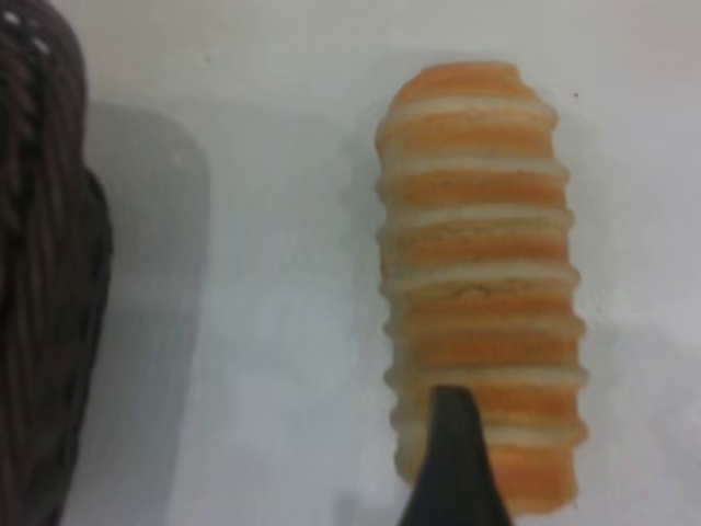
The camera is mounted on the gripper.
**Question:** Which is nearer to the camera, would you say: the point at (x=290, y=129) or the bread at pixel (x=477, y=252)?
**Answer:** The bread at pixel (x=477, y=252)

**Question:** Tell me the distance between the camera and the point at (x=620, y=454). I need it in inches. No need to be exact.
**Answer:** ~9 inches

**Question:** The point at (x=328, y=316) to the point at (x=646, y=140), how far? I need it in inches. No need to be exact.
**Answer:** ~5 inches

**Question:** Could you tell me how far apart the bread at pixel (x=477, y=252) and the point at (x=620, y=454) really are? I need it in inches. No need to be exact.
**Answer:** ~4 inches

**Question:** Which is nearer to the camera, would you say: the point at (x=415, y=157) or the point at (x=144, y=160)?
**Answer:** The point at (x=415, y=157)

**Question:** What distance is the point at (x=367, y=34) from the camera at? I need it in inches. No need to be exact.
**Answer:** ~11 inches

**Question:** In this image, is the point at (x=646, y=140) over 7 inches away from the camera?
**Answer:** Yes

